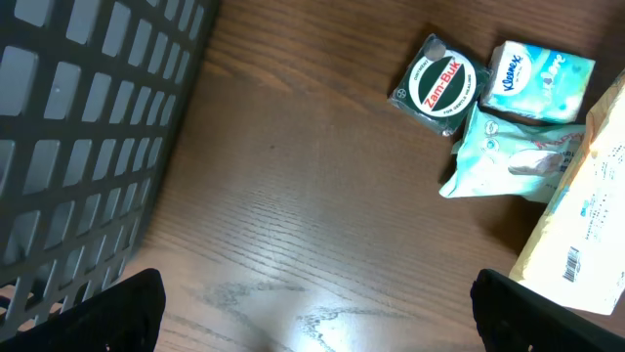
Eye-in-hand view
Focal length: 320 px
> Suppose the image is rotated 180 degrees. Which of the Kleenex pack at <539, 82> or the green-and-white tissue pack at <515, 156> would end up nearer the top edge?
The green-and-white tissue pack.
> Which way must the camera pan, right or left, for the Kleenex pack at <539, 82> to leave the frame without ever passing the middle?
Left.
> Which vertical edge of the picture, right or left, is nearest to the green-and-white tissue pack at <515, 156>?
Right.
> Would tapping the Kleenex pack at <539, 82> from the left move it closer to the middle of the image?
No.
> Which side of the green-and-white tissue pack at <515, 156> do I nudge, left or right, so it ends up closer to the middle of the image?
Right.
